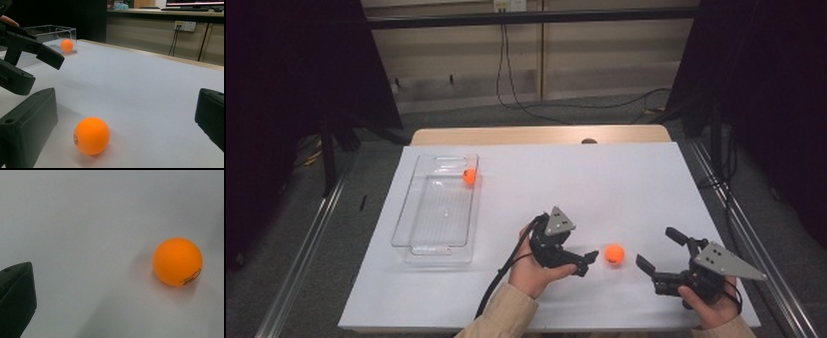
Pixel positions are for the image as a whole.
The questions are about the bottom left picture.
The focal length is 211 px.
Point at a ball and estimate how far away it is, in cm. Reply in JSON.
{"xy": [177, 260], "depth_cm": 16.0}
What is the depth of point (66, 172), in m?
0.285
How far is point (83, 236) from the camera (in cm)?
21.2
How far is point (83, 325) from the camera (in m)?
0.155
